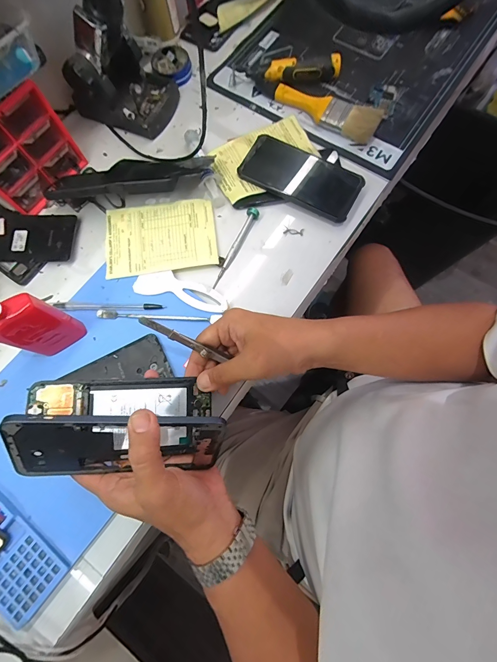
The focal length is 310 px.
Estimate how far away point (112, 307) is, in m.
0.393
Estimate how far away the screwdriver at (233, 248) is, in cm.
41.6
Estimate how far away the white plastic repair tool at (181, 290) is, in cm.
39.9
